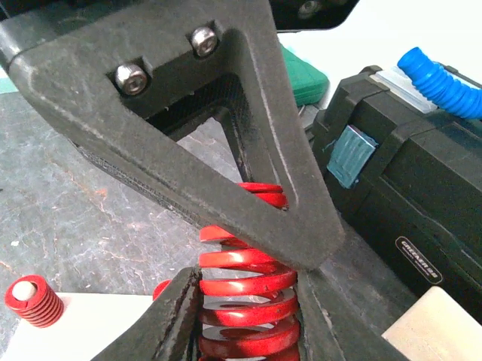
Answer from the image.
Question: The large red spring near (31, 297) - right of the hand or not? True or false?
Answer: false

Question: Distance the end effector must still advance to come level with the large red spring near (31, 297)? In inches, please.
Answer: about 3.8 in

